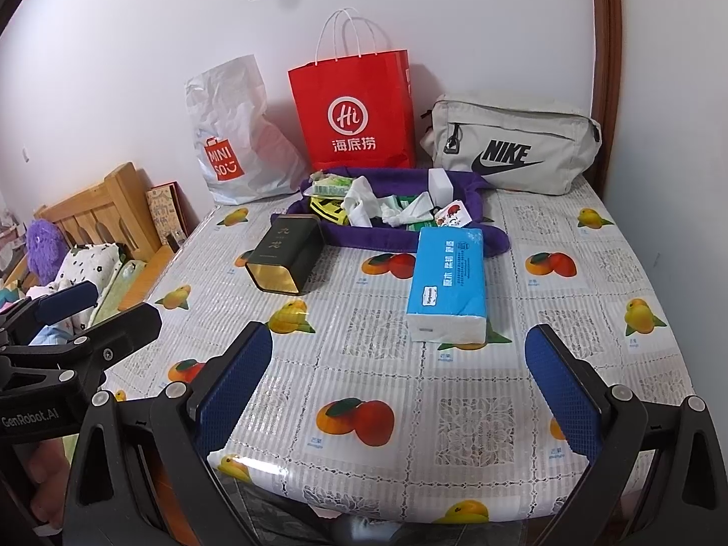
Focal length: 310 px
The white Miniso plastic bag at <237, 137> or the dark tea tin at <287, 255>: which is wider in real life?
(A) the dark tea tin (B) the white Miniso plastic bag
B
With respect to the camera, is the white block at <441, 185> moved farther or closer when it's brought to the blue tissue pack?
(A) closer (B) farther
A
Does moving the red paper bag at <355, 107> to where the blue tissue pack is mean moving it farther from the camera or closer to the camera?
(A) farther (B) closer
B
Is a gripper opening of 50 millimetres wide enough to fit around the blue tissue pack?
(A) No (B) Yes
A
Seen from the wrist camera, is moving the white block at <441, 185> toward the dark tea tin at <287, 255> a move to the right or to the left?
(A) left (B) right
A
